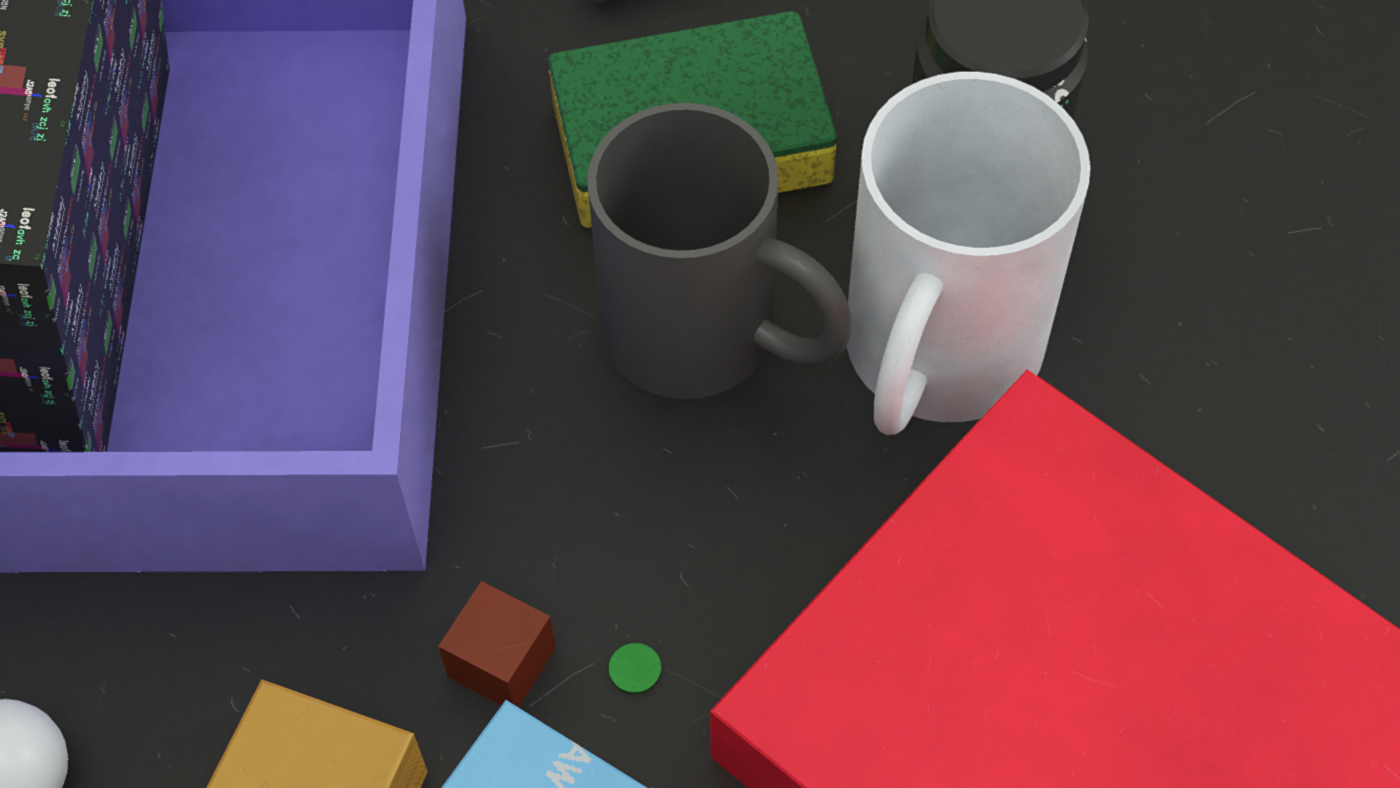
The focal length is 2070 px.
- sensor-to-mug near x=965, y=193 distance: 77.9cm
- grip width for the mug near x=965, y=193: 7.4cm
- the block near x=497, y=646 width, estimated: 3.6cm
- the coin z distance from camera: 73.0cm
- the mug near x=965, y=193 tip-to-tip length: 13.4cm
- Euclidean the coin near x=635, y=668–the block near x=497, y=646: 5.3cm
